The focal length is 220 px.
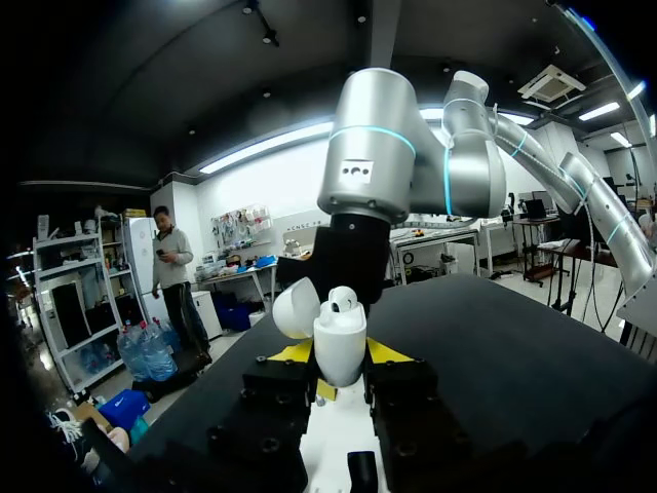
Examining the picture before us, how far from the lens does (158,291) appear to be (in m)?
2.242

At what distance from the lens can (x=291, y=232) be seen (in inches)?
125.91

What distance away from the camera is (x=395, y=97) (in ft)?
0.584

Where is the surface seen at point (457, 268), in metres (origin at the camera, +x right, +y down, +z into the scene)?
(1.543, 0.135, 2.655)

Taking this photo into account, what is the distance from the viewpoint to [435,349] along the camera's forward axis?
303 millimetres

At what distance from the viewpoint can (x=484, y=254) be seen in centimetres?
282.1

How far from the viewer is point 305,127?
2.517 metres

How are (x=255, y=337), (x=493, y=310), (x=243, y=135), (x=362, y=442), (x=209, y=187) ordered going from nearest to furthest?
1. (x=362, y=442)
2. (x=493, y=310)
3. (x=255, y=337)
4. (x=243, y=135)
5. (x=209, y=187)

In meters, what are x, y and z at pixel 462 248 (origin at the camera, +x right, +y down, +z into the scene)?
(1.609, -0.143, 2.620)

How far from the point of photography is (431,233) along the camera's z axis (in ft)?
7.622

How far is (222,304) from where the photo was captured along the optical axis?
269.8 cm

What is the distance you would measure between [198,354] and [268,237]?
213.1cm

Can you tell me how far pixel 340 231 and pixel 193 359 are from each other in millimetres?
1995

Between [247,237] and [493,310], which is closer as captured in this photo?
[493,310]

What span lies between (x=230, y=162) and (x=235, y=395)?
3.556 meters

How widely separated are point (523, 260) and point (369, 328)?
3.644 metres

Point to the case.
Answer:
(339, 344)

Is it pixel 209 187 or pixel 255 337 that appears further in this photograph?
pixel 209 187
